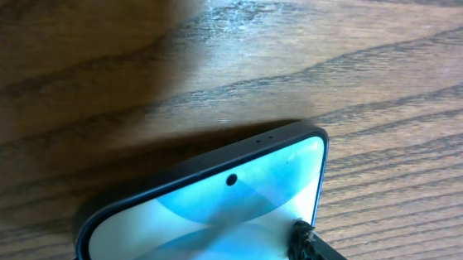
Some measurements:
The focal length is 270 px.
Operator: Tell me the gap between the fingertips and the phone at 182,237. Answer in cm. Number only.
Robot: 1.7
